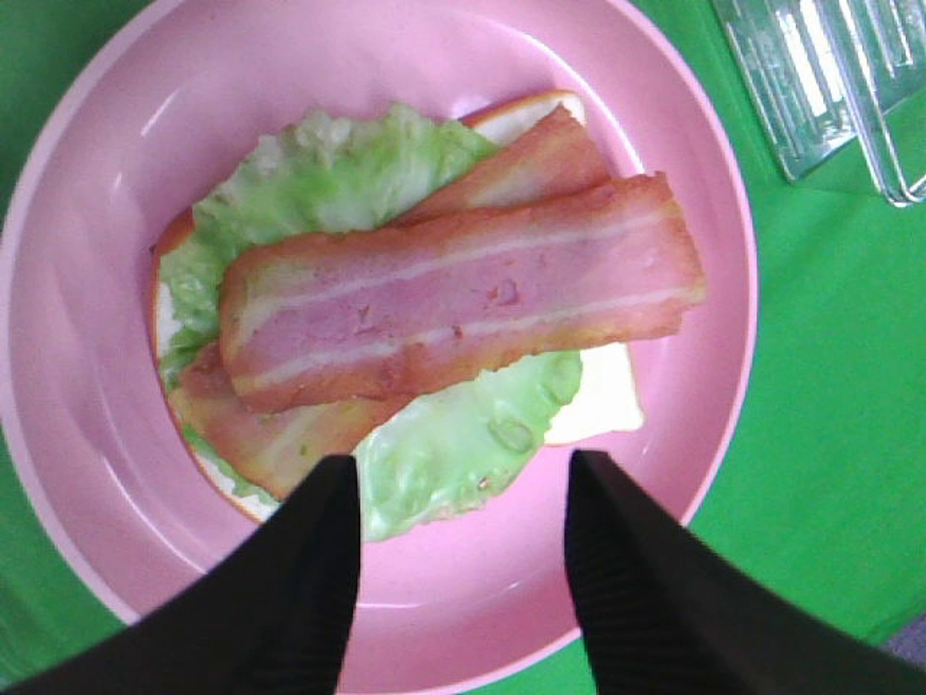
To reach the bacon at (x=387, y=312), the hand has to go left.
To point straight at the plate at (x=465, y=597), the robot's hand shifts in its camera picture down.
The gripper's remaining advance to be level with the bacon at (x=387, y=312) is 0.069 meters.
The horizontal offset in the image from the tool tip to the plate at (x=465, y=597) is 0.003 meters right.
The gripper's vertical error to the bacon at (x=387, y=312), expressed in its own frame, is 0.009 meters up.
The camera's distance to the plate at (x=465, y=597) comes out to 0.224 meters.
